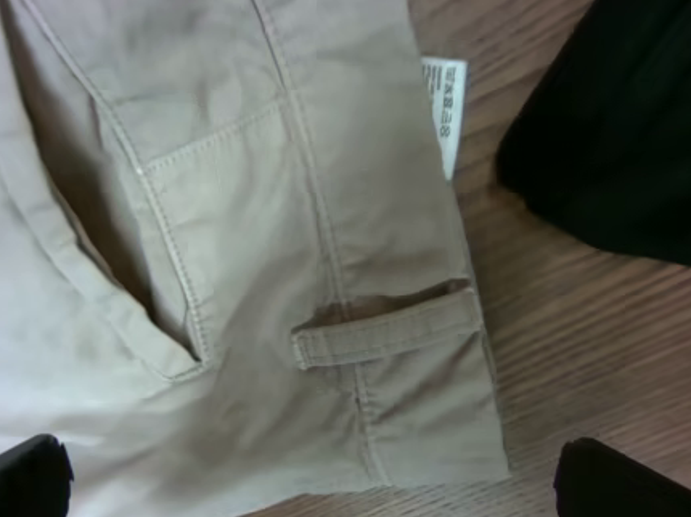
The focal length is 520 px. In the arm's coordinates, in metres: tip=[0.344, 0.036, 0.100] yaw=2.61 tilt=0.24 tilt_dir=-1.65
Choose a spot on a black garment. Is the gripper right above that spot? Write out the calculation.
Black garment: at (686, 132)
Spot straight below the gripper: (340, 319)
Gap right in the image ≈ 0.111 m
Gap up in the image ≈ 0.064 m
Image right, in the arm's axes = (cos(yaw), sin(yaw)) = (cos(2.61), sin(2.61)) = (-0.862, 0.507)
Image up, in the arm's axes = (-sin(yaw), cos(yaw)) = (-0.507, -0.862)
Move = gap right × image right + gap up × image up = 0.111 × (-0.862, 0.507) + 0.064 × (-0.507, -0.862) = (-0.128, 0.001) m
Target = tip + move = (0.344, 0.036) + (-0.128, 0.001) = (0.216, 0.037) m
Distance to move = √((-0.128)² + 0.001²) = 0.128 m
Lined up (within 0.02 m)? 0.128 ≥ 0.02, so no
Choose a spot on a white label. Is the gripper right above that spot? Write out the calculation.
White label: at (442, 108)
Spot straight below the gripper: (340, 319)
Gap right in the image ≈ 0.033 m
Gap up in the image ≈ 0.073 m
Image right, in the arm's axes = (cos(yaw), sin(yaw)) = (cos(2.61), sin(2.61)) = (-0.862, 0.507)
Image up, in the arm's axes = (-sin(yaw), cos(yaw)) = (-0.507, -0.862)
Move = gap right × image right + gap up × image up = 0.033 × (-0.862, 0.507) + 0.073 × (-0.507, -0.862) = (-0.065, -0.046) m
Target = tip + move = (0.344, 0.036) + (-0.065, -0.046) = (0.279, -0.010) m
Distance to move = √((-0.065)² + (-0.046)²) = 0.080 m
Lined up (within 0.02 m)? 0.080 ≥ 0.02, so no
